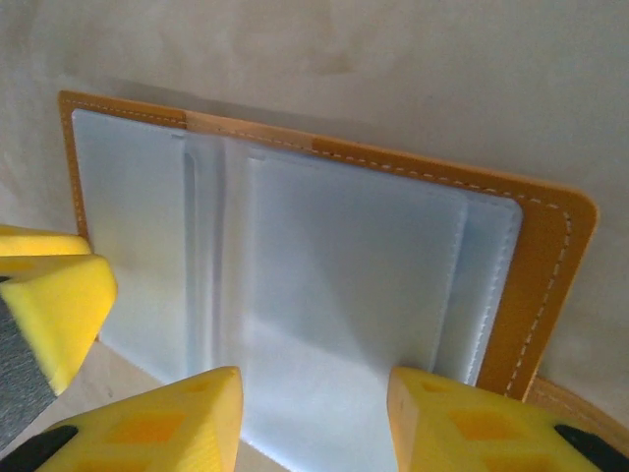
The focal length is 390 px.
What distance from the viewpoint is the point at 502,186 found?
7.4cm

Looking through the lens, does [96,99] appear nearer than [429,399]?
No

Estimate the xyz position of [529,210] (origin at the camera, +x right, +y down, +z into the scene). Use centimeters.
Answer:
(4.0, -0.6, 7.2)

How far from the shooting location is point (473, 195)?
7.6 centimetres

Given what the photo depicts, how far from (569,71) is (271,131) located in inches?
2.48

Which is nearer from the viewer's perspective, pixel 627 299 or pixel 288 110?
pixel 627 299

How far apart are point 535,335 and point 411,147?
4.6 centimetres

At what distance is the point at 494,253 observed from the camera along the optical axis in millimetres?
76

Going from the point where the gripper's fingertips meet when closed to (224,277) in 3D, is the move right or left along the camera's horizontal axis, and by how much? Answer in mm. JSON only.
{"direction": "left", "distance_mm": 27}

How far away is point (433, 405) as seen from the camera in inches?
2.78

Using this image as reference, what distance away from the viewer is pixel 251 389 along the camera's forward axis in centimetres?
11.9

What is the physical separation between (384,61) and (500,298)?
5.5 centimetres

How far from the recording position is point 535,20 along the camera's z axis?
0.218 feet

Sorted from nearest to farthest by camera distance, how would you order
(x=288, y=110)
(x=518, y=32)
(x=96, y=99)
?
(x=518, y=32)
(x=288, y=110)
(x=96, y=99)

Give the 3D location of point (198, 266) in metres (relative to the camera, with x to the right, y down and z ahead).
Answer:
(-0.036, 0.008, 0.120)

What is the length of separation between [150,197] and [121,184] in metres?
0.015

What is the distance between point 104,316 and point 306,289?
7.0 centimetres

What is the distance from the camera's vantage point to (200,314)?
0.413 ft

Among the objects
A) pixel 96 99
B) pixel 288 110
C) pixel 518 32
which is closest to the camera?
pixel 518 32

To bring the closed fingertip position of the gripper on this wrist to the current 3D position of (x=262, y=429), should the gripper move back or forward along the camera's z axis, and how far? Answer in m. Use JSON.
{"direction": "forward", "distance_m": 0.028}

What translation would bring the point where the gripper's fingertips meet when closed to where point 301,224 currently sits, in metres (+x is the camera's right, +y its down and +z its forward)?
(-0.004, -0.039, 0.003)

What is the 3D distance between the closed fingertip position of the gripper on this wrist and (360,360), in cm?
1.2

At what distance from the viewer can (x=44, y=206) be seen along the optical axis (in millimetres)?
174

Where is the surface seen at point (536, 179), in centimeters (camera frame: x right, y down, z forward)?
(4.1, -1.1, 7.2)

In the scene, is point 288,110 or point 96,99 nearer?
point 288,110

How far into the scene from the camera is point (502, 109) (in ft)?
0.237

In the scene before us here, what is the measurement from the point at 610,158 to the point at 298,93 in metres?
0.065
